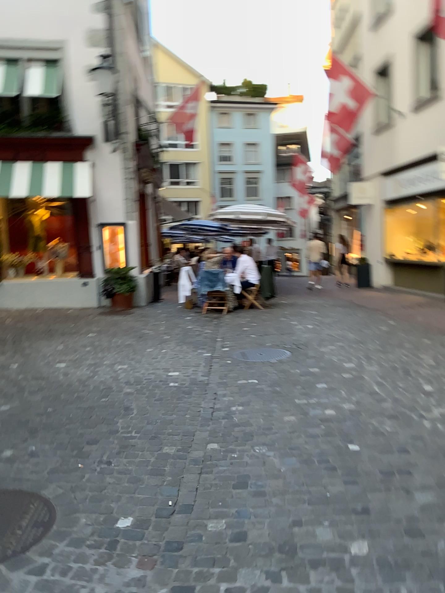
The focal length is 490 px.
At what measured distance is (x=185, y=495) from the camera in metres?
2.65

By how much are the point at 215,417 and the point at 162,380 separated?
1142mm

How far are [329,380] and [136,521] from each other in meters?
2.69

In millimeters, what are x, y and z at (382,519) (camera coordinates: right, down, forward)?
(772, 1098, 2354)

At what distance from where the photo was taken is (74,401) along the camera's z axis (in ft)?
13.8

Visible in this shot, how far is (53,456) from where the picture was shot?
10.2 ft

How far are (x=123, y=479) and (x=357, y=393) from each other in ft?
7.31

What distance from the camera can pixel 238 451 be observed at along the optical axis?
10.5 feet

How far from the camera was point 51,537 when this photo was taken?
7.41 feet

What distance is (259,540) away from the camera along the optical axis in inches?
88.0

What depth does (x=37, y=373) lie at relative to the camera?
16.4ft

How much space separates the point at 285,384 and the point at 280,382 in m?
0.09

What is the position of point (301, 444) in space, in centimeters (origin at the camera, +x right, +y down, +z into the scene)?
(53, 102, 323)

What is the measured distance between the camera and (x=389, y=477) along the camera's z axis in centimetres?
275

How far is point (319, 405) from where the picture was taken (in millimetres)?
3980

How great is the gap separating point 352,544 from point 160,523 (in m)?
0.90

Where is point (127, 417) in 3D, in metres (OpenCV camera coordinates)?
(-0.74, 1.00, 3.86)
